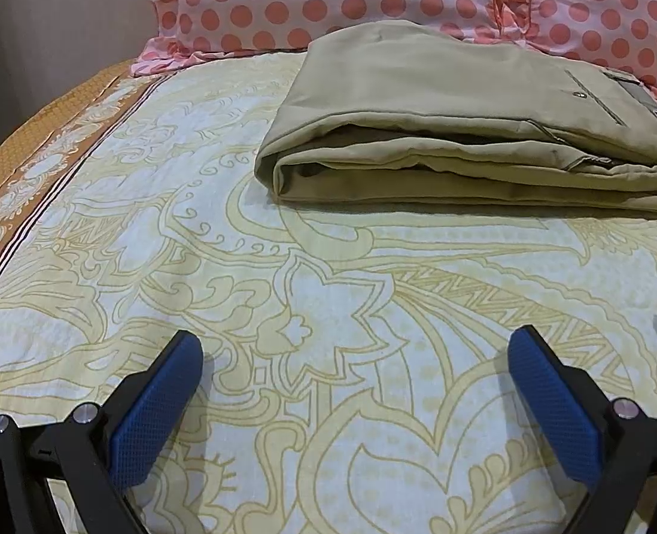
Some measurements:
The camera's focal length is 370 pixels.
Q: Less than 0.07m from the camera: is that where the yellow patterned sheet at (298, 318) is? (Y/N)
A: N.
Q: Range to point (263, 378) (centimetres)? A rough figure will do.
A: The camera is 12cm from point (263, 378).
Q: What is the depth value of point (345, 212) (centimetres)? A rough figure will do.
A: It's about 18cm away.
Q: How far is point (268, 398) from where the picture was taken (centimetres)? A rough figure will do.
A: Roughly 11cm.
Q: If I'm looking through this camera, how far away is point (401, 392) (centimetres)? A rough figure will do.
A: Maybe 11cm.
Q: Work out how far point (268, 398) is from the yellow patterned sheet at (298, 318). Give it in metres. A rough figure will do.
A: Roughly 0.03m in a straight line.
